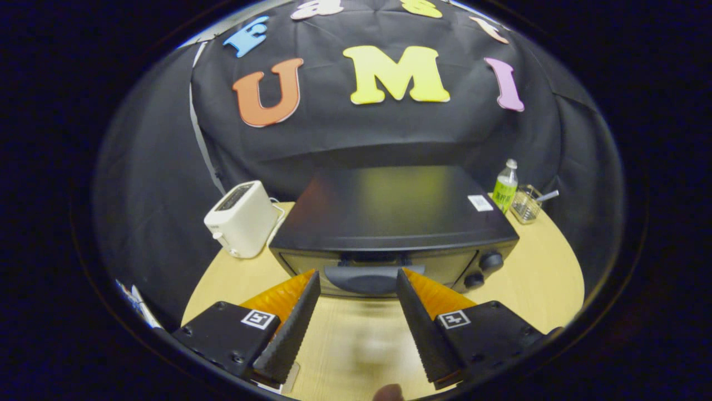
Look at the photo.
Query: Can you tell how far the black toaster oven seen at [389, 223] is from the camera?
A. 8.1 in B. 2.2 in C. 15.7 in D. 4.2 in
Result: A.
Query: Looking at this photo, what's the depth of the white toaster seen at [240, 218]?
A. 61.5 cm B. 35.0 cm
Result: B.
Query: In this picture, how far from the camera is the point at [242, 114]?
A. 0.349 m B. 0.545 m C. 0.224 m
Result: B.
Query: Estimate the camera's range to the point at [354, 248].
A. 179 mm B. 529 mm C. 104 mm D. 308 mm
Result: A.
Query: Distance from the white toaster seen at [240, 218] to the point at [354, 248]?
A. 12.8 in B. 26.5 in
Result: A.
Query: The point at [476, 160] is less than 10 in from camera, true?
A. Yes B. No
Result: B.
